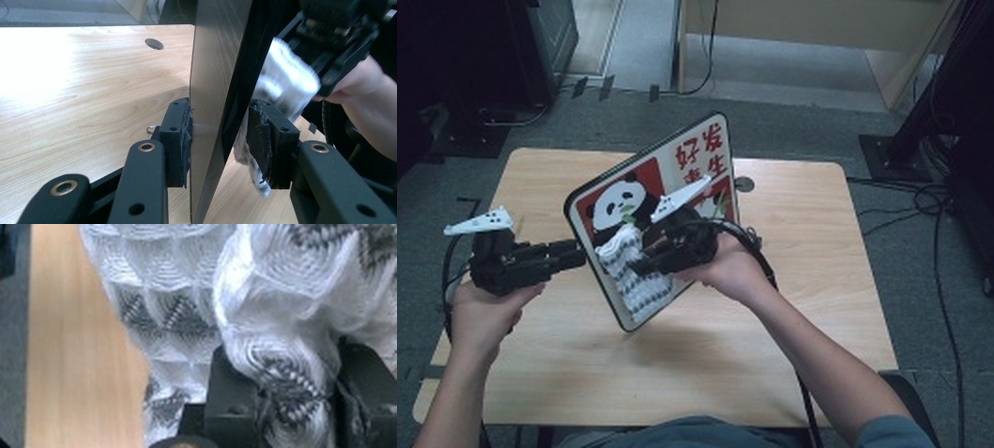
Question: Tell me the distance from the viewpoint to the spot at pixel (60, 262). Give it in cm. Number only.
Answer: 41.4

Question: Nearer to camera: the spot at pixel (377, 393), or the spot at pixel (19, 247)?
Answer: spot at pixel (377, 393)

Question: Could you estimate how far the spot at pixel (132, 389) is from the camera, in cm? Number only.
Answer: 32.4

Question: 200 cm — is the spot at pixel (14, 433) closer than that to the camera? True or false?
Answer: true

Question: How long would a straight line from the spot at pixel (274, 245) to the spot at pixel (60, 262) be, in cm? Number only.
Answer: 36.5

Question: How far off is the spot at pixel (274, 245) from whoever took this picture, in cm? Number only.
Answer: 7.3

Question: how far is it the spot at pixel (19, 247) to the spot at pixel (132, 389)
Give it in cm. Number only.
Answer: 132.5

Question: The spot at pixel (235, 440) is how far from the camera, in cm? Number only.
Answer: 7.6

